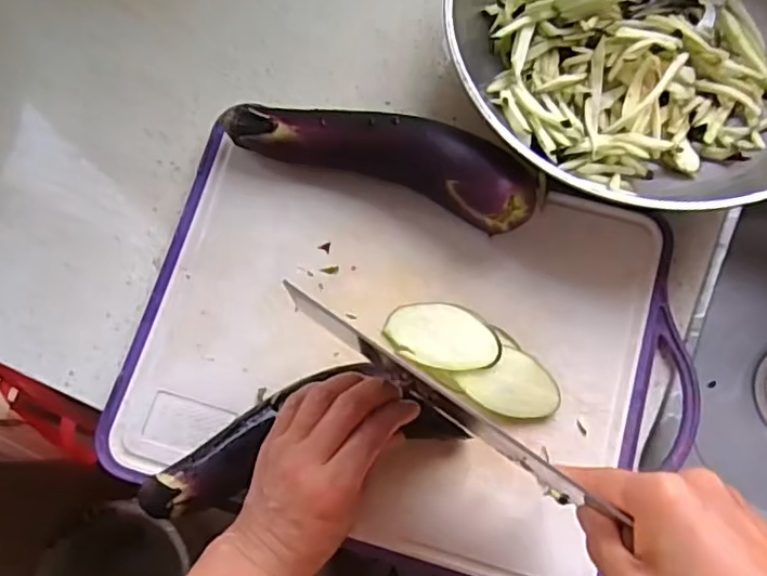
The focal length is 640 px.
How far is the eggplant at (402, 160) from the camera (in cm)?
48.6
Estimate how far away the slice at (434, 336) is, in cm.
46.8
